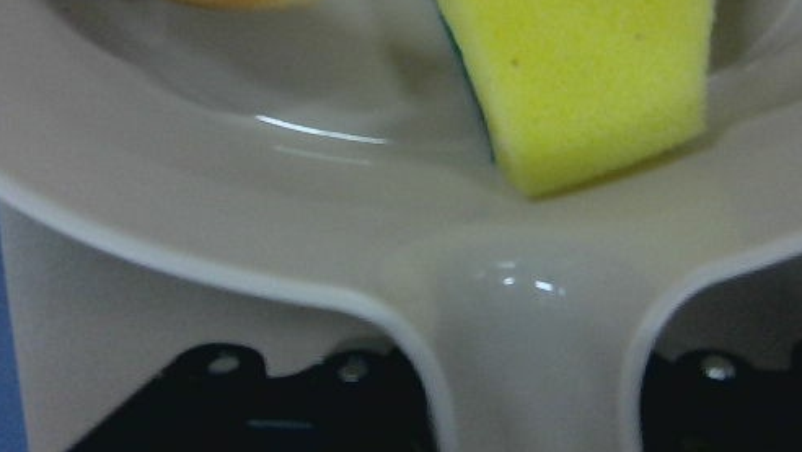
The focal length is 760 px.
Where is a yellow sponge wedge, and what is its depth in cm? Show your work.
Position in the image: (576, 7)
Edges: (455, 38), (708, 38)
Size in pixels = 708 - 455 = 253 px
Real size ≈ 4.7 cm
Distance from the camera = focal length · real size / size in pixels = 760 · 4.7 / 253 = 14.1 cm
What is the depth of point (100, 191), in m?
0.131
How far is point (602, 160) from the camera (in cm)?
14.4
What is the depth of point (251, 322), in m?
0.174
